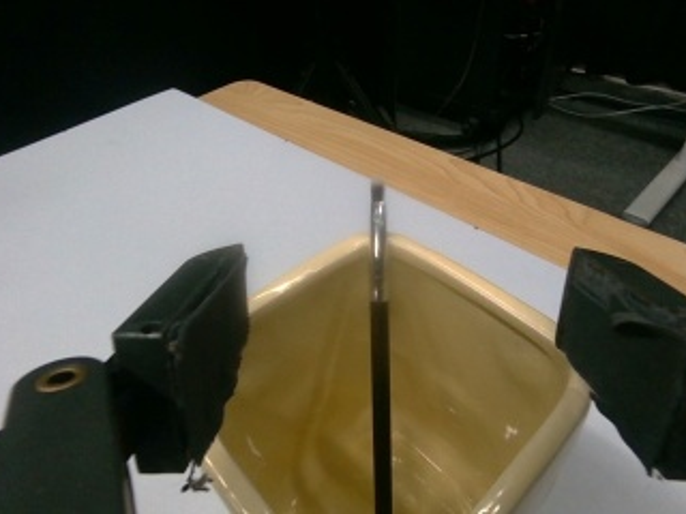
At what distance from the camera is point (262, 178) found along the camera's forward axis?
38.1cm

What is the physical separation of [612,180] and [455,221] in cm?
132.6

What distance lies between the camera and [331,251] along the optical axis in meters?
0.14

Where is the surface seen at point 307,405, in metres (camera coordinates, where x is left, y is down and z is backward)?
(0.013, 0.055, -0.171)

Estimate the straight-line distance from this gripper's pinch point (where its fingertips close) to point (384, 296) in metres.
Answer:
0.03

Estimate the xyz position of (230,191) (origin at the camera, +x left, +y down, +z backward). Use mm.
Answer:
(89, -52, -371)

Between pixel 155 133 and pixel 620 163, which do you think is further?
pixel 620 163

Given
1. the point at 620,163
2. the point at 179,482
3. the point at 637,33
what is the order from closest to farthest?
the point at 179,482, the point at 620,163, the point at 637,33

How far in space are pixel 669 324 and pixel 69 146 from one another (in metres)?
0.51

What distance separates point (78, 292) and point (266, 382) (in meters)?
0.21

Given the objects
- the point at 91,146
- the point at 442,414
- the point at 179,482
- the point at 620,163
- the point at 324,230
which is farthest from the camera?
the point at 620,163

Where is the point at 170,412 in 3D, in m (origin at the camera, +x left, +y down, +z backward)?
(0.025, 0.022, -0.067)

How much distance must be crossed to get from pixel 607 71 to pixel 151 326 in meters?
2.26

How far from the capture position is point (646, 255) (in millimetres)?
311

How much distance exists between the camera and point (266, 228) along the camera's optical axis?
1.093 ft

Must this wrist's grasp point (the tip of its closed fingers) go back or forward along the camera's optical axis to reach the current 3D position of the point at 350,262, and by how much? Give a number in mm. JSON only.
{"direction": "forward", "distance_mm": 33}

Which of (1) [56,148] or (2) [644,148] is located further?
(2) [644,148]

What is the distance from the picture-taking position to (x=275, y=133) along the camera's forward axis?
480mm

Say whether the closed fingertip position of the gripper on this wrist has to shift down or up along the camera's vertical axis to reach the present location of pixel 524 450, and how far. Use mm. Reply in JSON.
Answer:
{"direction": "down", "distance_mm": 31}

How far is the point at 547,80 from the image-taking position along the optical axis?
164.4 cm

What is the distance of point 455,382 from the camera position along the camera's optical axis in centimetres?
16.0

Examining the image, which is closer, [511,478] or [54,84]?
[511,478]

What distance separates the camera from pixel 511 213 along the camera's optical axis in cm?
35.6

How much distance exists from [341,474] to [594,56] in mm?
2176

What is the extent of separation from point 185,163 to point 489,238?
0.873 feet

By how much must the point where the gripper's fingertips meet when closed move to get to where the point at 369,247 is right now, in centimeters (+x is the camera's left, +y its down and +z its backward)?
(0.4, -1.2, -3.5)

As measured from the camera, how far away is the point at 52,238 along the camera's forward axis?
34.4cm
